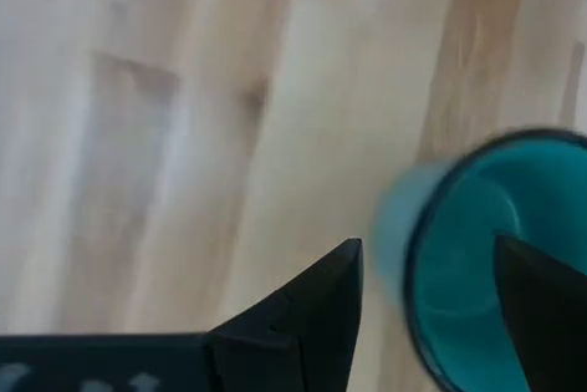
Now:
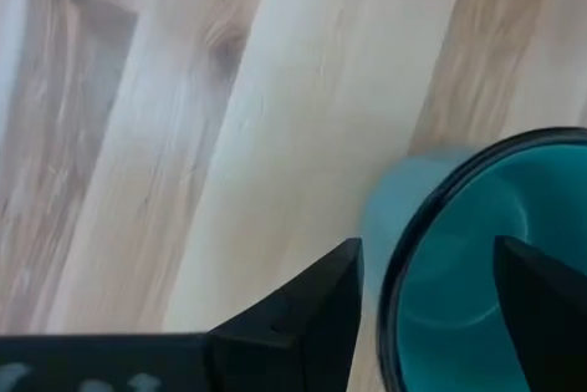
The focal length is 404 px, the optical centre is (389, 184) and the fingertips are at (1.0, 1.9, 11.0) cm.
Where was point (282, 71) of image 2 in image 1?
[301, 111]
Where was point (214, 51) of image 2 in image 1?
[245, 100]
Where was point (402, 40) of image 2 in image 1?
[398, 76]
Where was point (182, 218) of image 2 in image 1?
[226, 242]
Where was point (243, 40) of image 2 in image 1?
[267, 88]
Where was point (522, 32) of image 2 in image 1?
[500, 61]
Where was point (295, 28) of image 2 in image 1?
[309, 74]
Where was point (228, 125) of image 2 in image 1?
[258, 159]
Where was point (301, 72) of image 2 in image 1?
[317, 110]
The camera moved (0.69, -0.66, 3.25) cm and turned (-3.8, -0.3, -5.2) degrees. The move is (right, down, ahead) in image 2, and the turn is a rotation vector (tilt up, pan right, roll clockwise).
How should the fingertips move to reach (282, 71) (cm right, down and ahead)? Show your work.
Same point in image 1: (301, 111)
Lens distortion: small
Without the rotation = (301, 111) rotated by (3.8, 0.3, 5.2) degrees = (310, 75)
Shift in x = 310 - 282 = 28 px
Pixels from centre = 310 - 389 = -79 px
Depth = (focal length * move right - pixels from centre * move ahead) / shift = (404 * 0.69 - (-79) * 3.25) / 28 = (278.76 - (-256.75)) / 28 = 535.51 / 28 = 19.1 cm
Right of the camera = (x - centre x) * depth / focal length = (282 - 389) * 19.1 / 404 = -5.1 cm
Down from the camera = (y - centre y) * depth / focal length = (71 - 184) * 19.1 / 404 = -5.3 cm
From the fingertips = (right, down, depth) - fingertips = (-5.1, -5.3, 19.1) - (1.0, 1.9, 11.0) = (-6.1, -7.2, 8.1) cm
Is that point where the fingertips would close? no
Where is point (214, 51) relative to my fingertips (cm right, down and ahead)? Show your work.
Same point in image 1: (245, 100)
Lens distortion: small
Without the rotation = (245, 100) rotated by (3.8, 0.3, 5.2) degrees = (254, 59)
Shift in x = 254 - 214 = 40 px
Pixels from centre = 254 - 389 = -135 px
Depth = (focal length * move right - pixels from centre * move ahead) / shift = (404 * 0.69 - (-135) * 3.25) / 40 = (278.76 - (-438.75)) / 40 = 717.51 / 40 = 17.9 cm
Right of the camera = (x - centre x) * depth / focal length = (214 - 389) * 17.9 / 404 = -7.8 cm
Down from the camera = (y - centre y) * depth / focal length = (51 - 184) * 17.9 / 404 = -5.9 cm
From the fingertips = (right, down, depth) - fingertips = (-7.8, -5.9, 17.9) - (1.0, 1.9, 11.0) = (-8.8, -7.8, 6.9) cm
Is that point where the fingertips would close? no
